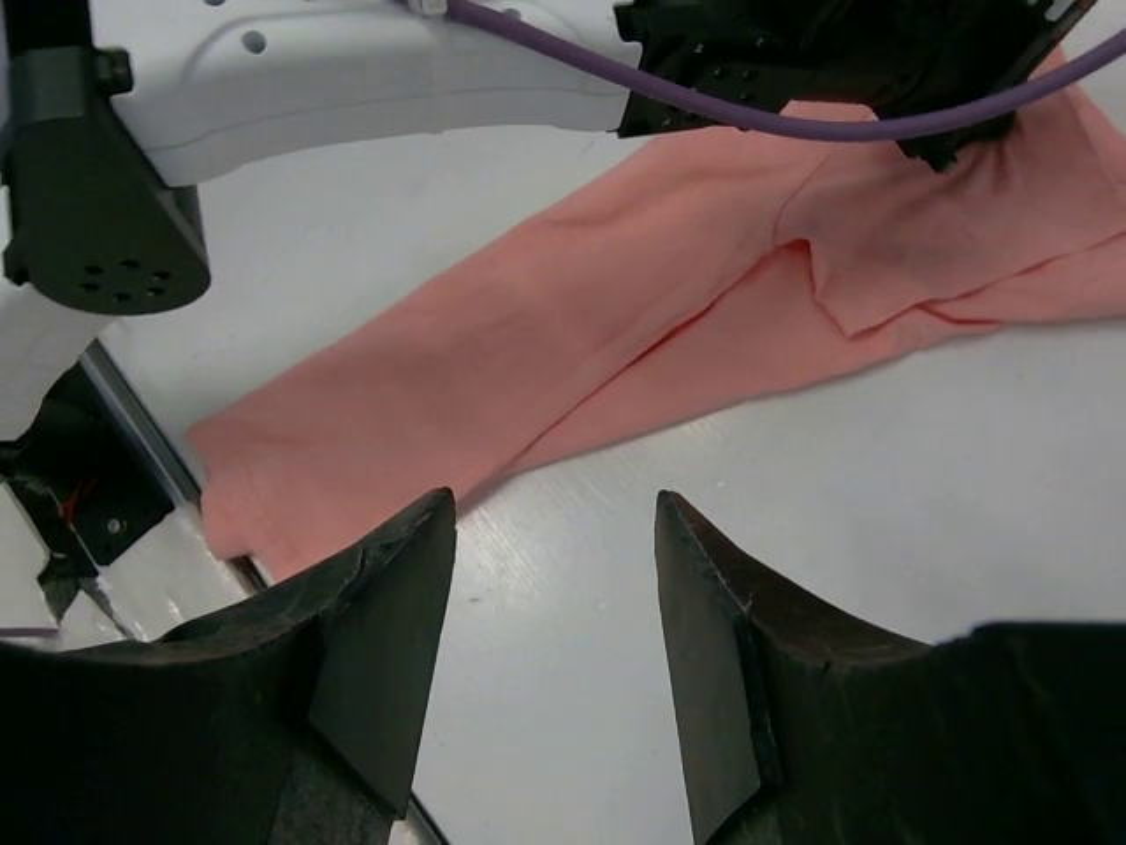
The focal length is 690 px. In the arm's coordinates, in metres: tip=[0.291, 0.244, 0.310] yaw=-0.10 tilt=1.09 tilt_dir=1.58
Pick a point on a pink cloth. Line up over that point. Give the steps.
Pink cloth: pixel (732, 268)
Spot straight below the gripper: (675, 544)
Offset right in the picture ≈ 0.042 m
Offset up in the picture ≈ 0.179 m
Picture right, in the arm's axes = (cos(yaw), sin(yaw)) = (cos(-0.10), sin(-0.10)) = (0.995, -0.100)
Picture up, in the arm's axes = (-sin(yaw), cos(yaw)) = (0.100, 0.995)
Move = offset right × picture right + offset up × picture up = 0.042 × (0.995, -0.100) + 0.179 × (0.100, 0.995) = (0.060, 0.174) m
Target = tip + move = (0.291, 0.244) + (0.060, 0.174) = (0.351, 0.418) m
Length of the move = √(0.060² + 0.174²) = 0.184 m
Lined up before the move (within 0.02 m)? 0.184 ≥ 0.02, so no
